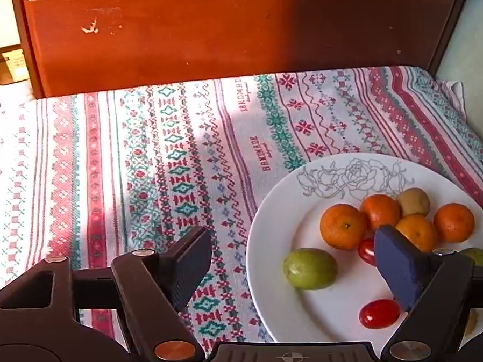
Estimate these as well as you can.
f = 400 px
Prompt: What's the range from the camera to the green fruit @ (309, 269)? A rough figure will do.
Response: About 23 cm.

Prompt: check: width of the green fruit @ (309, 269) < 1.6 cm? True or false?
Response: False.

